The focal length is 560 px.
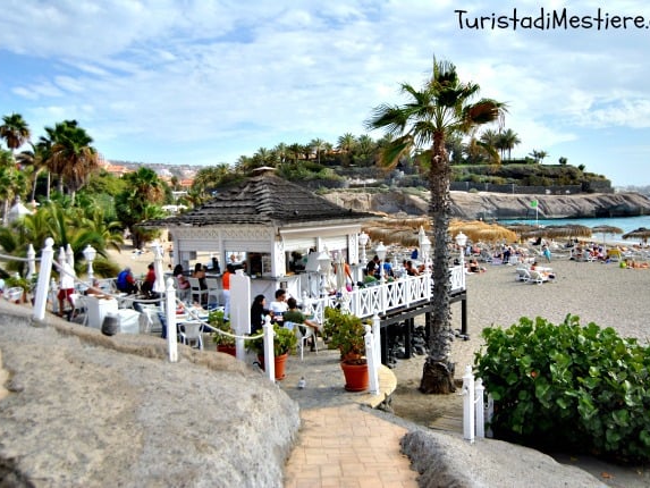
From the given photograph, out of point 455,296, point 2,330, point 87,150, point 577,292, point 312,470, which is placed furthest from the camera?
point 87,150

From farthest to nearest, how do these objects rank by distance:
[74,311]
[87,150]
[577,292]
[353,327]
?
[87,150] > [577,292] > [74,311] > [353,327]

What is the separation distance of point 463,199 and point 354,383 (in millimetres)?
73206

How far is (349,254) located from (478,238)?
28952 mm

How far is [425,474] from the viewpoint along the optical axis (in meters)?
5.23

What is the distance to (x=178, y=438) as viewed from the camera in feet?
14.1

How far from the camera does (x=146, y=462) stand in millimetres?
3933

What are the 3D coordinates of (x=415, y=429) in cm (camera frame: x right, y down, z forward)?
(105, 215, 645)

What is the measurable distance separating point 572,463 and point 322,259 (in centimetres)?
660

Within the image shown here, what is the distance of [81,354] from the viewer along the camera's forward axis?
5.94 metres

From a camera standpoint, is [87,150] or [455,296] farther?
[87,150]

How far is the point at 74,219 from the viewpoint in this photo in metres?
20.9

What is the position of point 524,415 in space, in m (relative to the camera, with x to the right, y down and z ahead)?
(2.88, 2.48, 7.98)

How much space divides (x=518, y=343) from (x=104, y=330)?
19.7ft

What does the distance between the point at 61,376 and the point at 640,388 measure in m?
7.08

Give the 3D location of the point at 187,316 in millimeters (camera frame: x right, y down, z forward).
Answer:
(-2332, 1225, 9519)

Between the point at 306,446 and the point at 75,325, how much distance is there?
3826mm

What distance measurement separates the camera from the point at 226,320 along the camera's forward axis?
9.61 m

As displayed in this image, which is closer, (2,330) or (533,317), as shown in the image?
(2,330)

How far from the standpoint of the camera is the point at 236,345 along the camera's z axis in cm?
851

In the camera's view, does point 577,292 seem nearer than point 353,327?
No

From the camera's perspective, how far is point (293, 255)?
14415 mm

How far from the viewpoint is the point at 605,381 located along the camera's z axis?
761 cm
